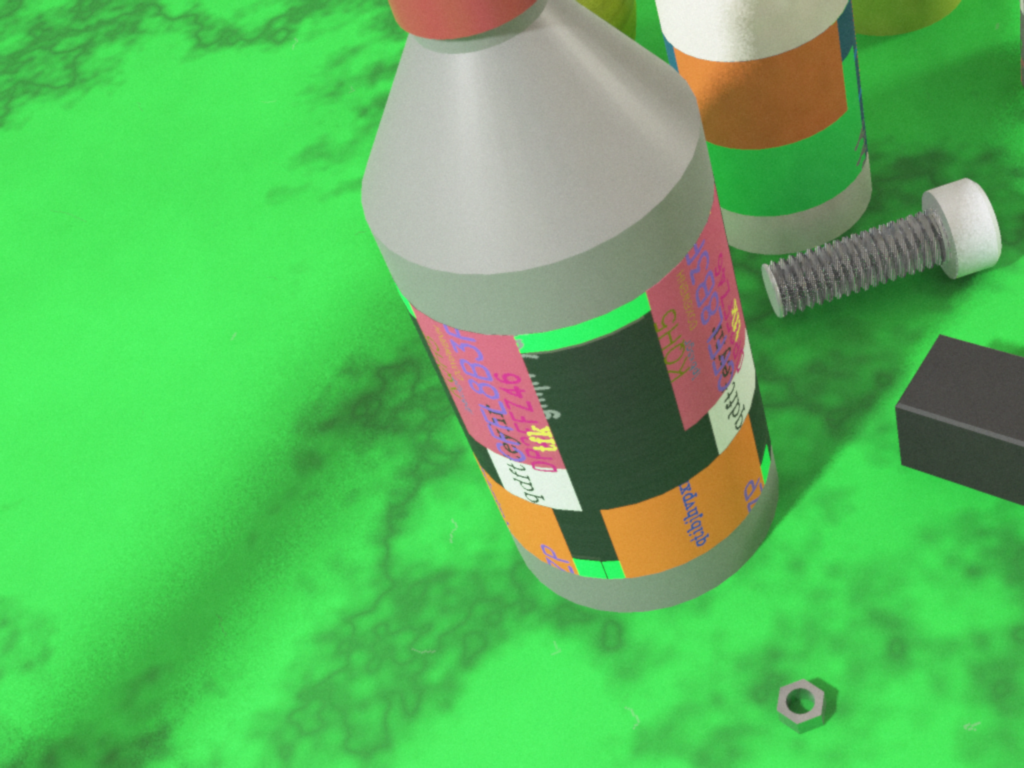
the bolt at (892, 250) camera range ... 37 centimeters
the nut at (795, 695) distance from the bolt at (892, 250) ... 13 centimeters
depth separation the nut at (795, 695) to the spot at pixel (870, 404) ... 5 centimeters
the spot at pixel (4, 530) z distance from camera ... 42 centimeters
